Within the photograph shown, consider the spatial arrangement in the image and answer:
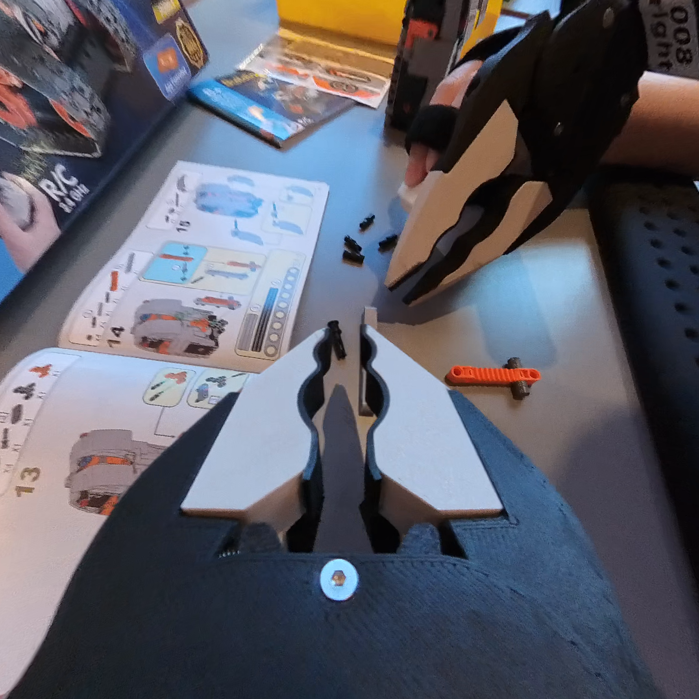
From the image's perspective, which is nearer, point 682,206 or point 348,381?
point 348,381

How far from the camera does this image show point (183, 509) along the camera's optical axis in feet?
0.21

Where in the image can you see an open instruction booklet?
(199,267)

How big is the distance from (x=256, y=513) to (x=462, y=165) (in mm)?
175

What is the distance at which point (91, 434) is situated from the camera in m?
0.14

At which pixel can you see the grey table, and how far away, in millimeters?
(557,430), 183 millimeters

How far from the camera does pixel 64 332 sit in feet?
0.57

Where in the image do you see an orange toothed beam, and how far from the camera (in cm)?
(492, 376), 18.9 cm

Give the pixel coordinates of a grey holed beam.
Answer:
(369, 318)

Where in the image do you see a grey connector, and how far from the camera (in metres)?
(518,383), 0.189 metres

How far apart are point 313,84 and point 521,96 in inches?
11.49

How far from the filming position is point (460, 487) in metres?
0.07

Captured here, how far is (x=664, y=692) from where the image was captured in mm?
128

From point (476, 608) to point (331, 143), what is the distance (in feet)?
1.16

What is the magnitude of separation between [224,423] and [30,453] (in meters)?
0.12

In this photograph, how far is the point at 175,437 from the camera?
14.4 centimetres

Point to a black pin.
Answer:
(336, 341)

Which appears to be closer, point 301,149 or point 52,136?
point 52,136

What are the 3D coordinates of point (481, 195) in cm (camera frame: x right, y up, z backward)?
(8.3, 9.7, -20.4)

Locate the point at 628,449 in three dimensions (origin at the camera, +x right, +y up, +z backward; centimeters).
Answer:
(16.0, -5.8, -18.1)

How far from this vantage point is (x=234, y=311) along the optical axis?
7.47 inches

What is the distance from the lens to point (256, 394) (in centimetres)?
9.4

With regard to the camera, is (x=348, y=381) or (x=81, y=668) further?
(x=348, y=381)
